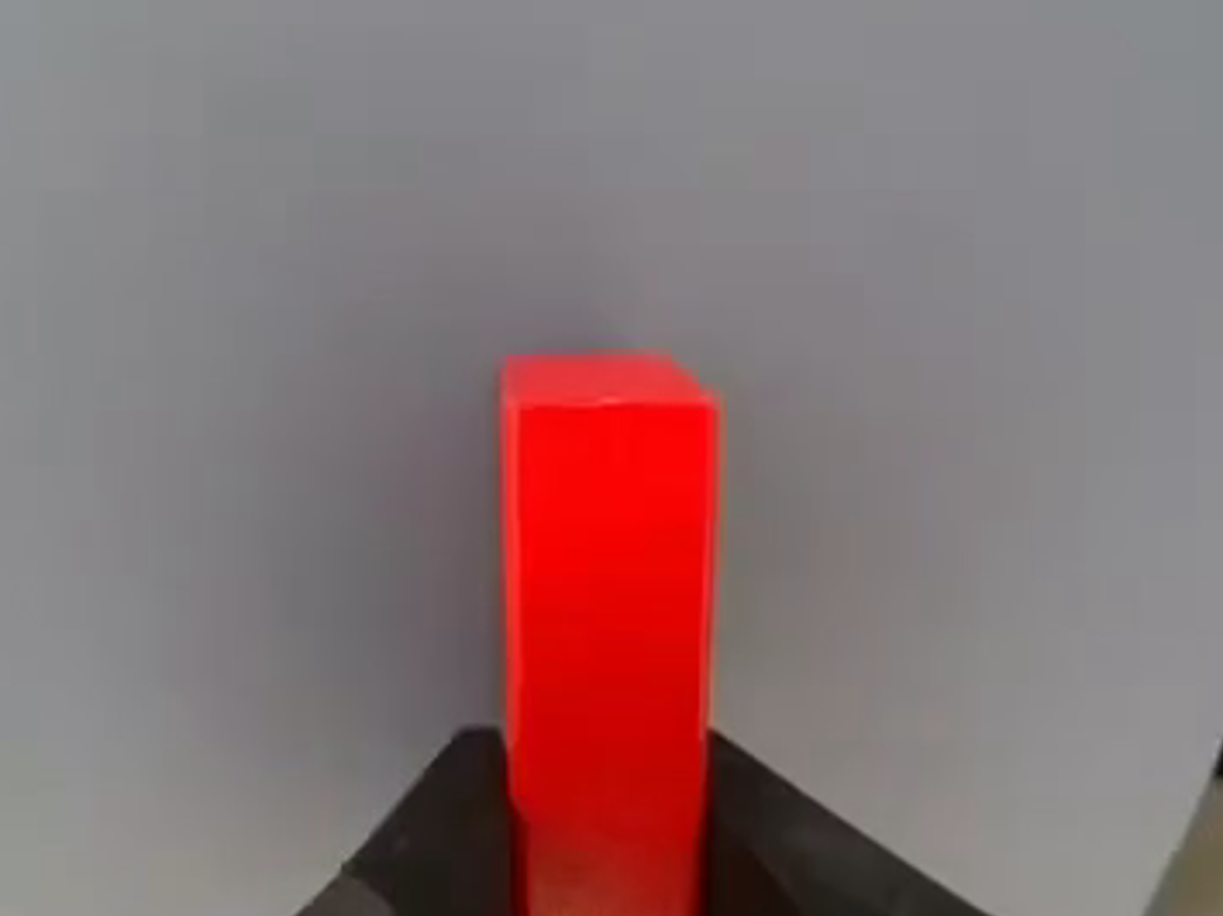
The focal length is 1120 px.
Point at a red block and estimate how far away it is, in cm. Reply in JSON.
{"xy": [604, 714], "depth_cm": 8.7}
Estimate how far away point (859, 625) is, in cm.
12.3
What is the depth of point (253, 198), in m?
0.098
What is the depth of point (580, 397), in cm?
8.3
